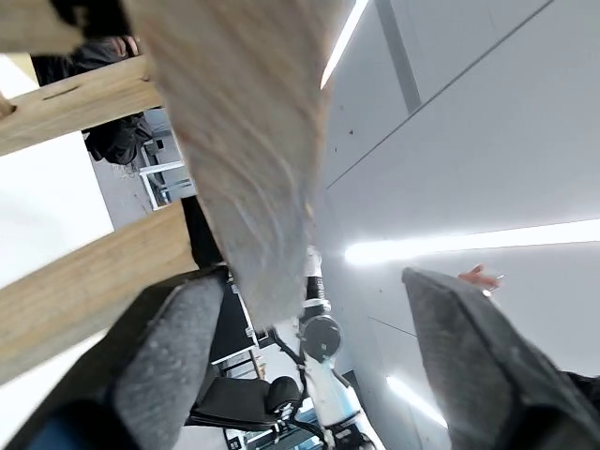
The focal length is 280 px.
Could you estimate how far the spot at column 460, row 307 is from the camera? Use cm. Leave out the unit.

6.5

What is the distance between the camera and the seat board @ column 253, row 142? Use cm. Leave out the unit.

7.1

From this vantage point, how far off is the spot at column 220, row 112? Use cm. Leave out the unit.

6.6

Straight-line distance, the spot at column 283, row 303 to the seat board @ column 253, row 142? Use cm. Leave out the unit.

7.1

